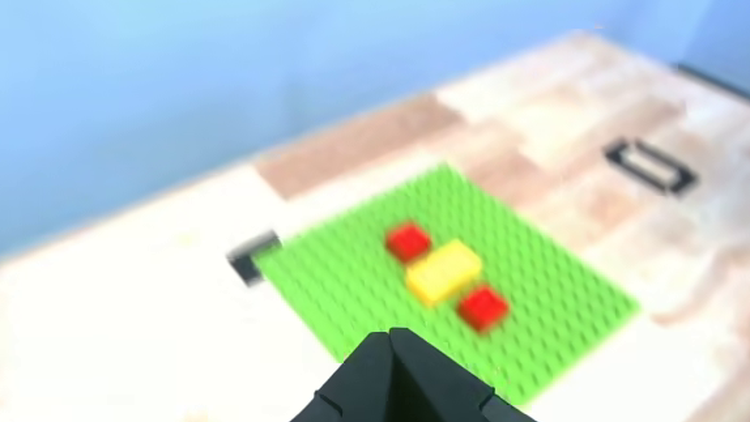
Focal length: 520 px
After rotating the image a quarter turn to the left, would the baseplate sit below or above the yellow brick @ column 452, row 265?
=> below
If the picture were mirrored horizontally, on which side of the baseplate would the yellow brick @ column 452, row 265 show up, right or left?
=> left
